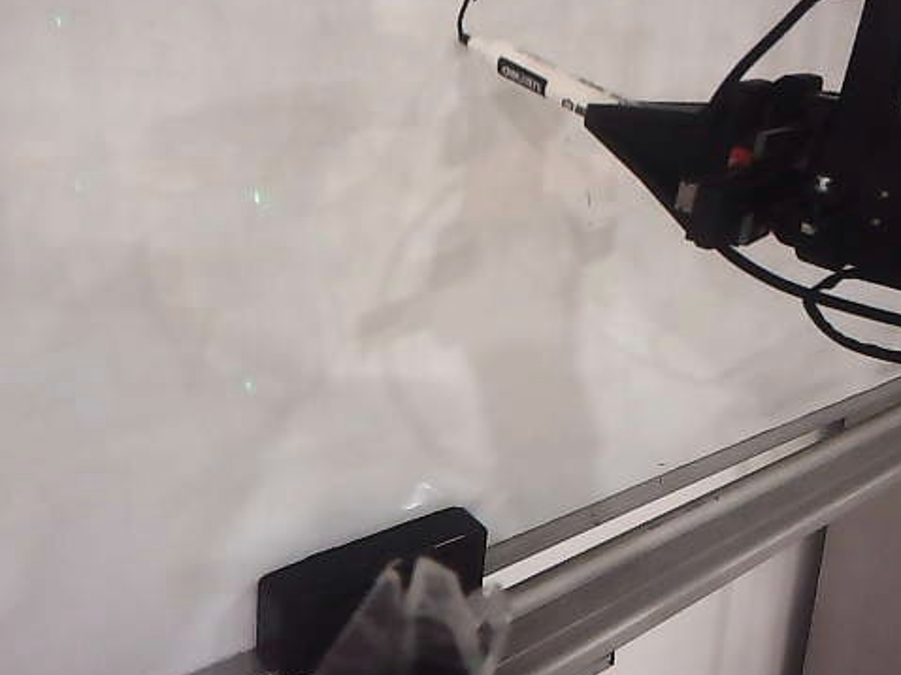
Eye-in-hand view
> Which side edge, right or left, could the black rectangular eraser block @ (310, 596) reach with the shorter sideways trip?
Left.
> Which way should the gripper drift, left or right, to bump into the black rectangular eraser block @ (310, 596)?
Left.
